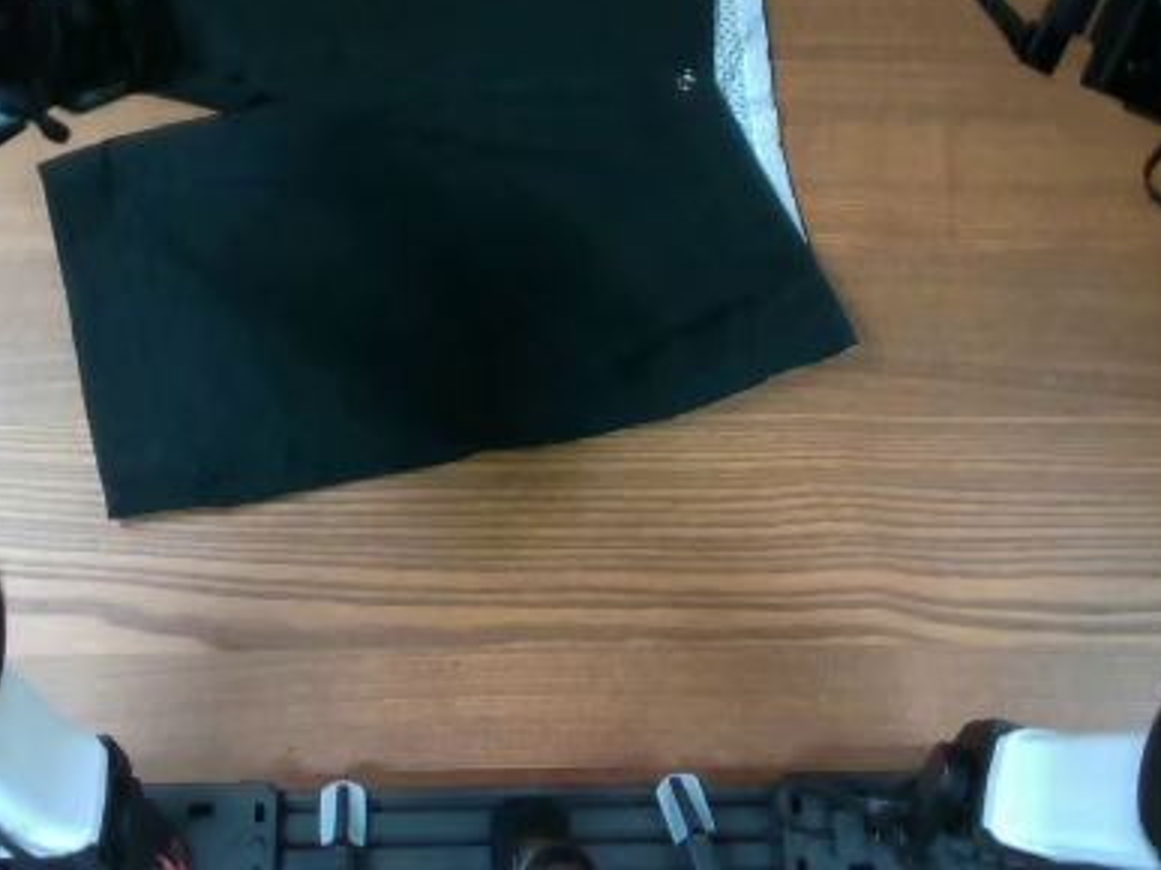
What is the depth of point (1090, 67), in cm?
63.6
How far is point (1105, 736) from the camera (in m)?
0.587
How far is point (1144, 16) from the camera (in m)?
0.624
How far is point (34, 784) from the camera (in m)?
0.611
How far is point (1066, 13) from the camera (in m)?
0.632
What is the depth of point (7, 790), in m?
0.587
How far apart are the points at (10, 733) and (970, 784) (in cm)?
47.1
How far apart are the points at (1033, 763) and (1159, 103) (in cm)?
31.8
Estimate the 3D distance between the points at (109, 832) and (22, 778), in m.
0.108
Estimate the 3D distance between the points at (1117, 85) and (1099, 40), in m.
0.132
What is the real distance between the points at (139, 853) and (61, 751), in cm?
10.1
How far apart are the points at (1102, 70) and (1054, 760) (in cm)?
31.9
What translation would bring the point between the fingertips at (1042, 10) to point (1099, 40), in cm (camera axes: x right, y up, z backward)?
4.1, -1.1, -2.2
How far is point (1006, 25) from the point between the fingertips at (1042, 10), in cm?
7.3
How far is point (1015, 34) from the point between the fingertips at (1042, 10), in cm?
8.5
